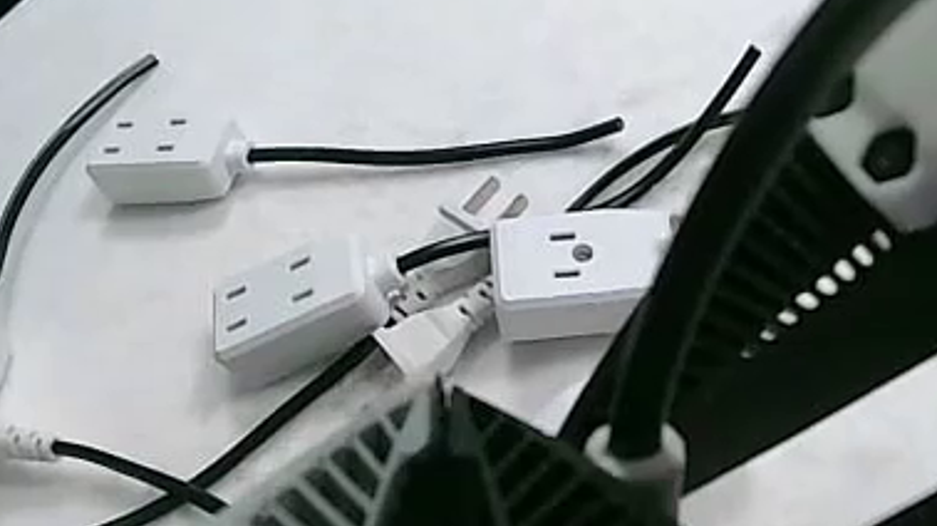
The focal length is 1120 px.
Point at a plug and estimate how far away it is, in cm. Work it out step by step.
Location: (162, 160)
Endpoints: (87, 162), (245, 154)
Span in the image = sqrt((245 - 87)^2 + (162 - 154)^2) = 158 px
Actual span: about 5.5 cm
Depth = focal length * actual span / span in the image = 1120 * 5.5 / 158 = 39.0 cm
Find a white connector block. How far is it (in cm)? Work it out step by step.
Location: (571, 274)
Endpoints: (579, 215), (589, 333)
Span in the image = sqrt((589 - 579)^2 + (333 - 215)^2) = 118 px
Actual span: about 3.3 cm
Depth = focal length * actual span / span in the image = 1120 * 3.3 / 118 = 31.3 cm
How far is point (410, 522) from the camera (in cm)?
10.8
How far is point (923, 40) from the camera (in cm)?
11.8
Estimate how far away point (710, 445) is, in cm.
13.5
